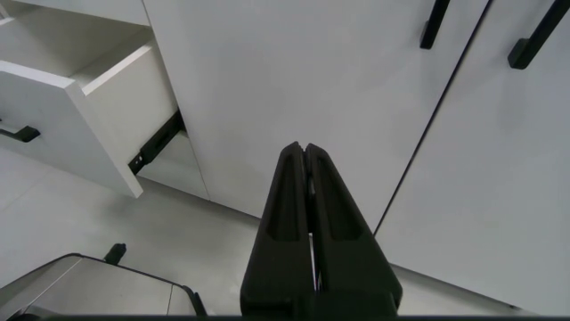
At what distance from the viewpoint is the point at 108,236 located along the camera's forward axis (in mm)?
785

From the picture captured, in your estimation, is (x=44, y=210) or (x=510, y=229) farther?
(x=44, y=210)

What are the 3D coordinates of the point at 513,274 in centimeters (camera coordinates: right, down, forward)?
(43.6, 21.5, 53.8)

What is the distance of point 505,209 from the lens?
431 mm

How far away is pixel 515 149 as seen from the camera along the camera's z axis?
36.0 centimetres

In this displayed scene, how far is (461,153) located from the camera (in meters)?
0.39

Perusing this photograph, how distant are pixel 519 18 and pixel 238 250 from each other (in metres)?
0.68

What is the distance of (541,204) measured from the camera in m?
0.41

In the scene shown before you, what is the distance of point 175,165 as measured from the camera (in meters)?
0.67

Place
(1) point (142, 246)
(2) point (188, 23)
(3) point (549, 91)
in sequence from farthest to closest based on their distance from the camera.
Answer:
(1) point (142, 246), (2) point (188, 23), (3) point (549, 91)

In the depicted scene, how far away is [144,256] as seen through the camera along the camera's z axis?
74.2 centimetres

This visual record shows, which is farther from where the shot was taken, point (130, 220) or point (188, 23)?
point (130, 220)

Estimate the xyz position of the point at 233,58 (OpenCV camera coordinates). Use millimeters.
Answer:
(-67, -142, 405)

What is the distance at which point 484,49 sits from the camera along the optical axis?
294 millimetres

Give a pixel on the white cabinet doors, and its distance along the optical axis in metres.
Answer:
[294, 72], 0.388 metres

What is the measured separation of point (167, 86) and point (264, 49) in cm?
22.3

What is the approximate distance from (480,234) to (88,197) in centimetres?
100.3

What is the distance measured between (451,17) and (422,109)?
0.367 ft
